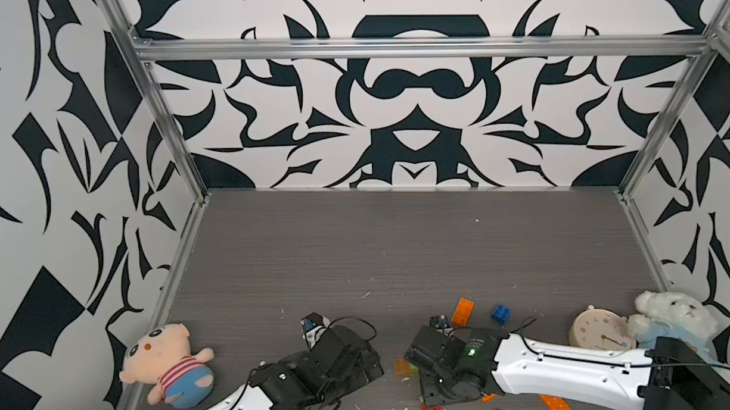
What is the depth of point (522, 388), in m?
0.563
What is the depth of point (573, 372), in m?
0.512
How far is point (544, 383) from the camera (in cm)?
53.7
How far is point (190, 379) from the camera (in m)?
0.829
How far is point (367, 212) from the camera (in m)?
1.239
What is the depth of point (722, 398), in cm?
47.9
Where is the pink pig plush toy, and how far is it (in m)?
(180, 376), 0.822 m
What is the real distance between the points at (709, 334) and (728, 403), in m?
0.507
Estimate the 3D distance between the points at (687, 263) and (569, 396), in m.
0.716
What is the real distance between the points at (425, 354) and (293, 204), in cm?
71.2
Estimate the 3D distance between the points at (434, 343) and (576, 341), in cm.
41.6
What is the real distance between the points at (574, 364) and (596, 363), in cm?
2.4
